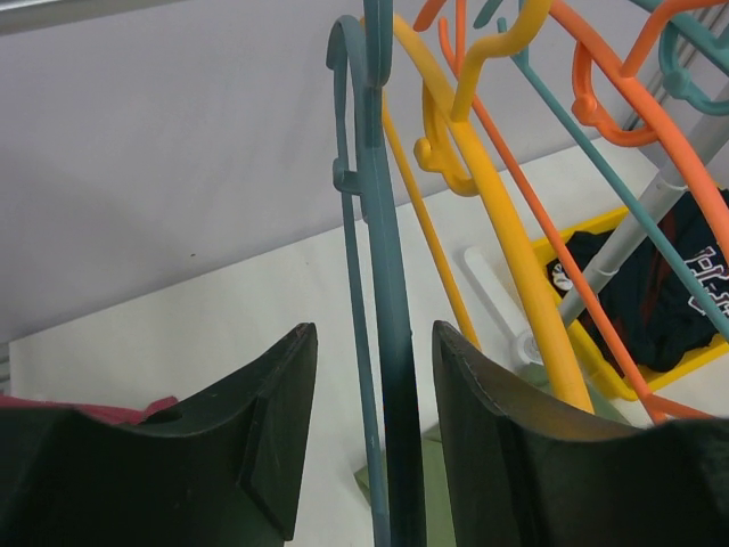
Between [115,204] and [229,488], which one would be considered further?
[115,204]

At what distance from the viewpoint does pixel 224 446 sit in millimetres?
62

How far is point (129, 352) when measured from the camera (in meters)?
0.624

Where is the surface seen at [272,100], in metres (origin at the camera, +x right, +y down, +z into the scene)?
(-0.112, -0.199, 0.509)

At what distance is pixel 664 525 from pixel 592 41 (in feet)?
0.708

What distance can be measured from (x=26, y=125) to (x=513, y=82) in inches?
23.50

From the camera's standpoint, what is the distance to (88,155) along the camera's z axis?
470 mm

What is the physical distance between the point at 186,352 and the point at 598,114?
589 mm

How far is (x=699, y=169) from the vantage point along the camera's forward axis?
17.3cm

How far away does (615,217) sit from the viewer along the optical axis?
0.680 m

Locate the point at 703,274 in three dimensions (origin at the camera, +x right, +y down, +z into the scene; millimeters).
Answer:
(466, 0, 615)

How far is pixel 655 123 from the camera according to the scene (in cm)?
17.6

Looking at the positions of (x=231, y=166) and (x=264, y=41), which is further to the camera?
(x=231, y=166)

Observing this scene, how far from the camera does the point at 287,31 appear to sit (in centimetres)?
45.0

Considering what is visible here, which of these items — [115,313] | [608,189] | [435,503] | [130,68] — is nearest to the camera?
[130,68]

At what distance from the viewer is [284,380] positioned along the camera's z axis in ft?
0.320

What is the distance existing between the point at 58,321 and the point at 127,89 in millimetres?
409
